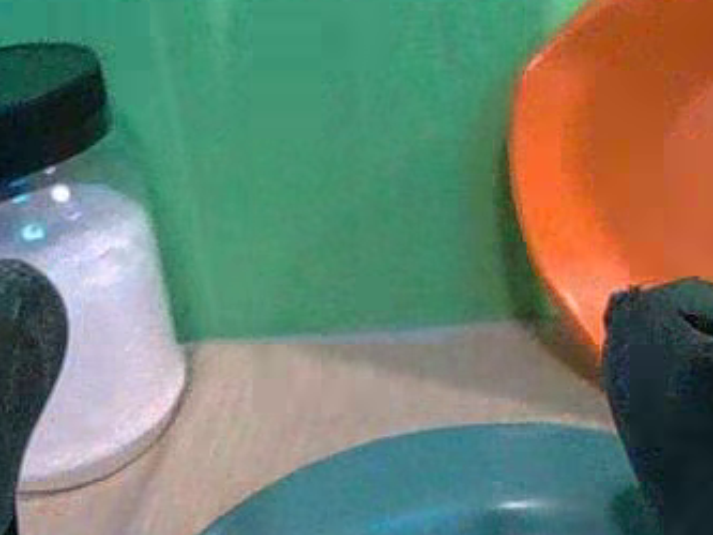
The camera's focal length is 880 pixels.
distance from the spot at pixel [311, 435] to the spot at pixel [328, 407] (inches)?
0.7 inches

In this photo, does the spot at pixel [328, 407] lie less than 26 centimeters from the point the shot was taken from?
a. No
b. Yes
a.

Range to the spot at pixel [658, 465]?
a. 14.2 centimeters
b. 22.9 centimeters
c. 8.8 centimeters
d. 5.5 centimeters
c.

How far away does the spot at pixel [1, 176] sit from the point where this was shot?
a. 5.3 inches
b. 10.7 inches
b.

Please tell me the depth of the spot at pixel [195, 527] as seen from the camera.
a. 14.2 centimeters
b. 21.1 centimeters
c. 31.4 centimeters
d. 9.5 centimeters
c.

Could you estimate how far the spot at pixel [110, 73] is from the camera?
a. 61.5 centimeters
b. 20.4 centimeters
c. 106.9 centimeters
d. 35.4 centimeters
d.

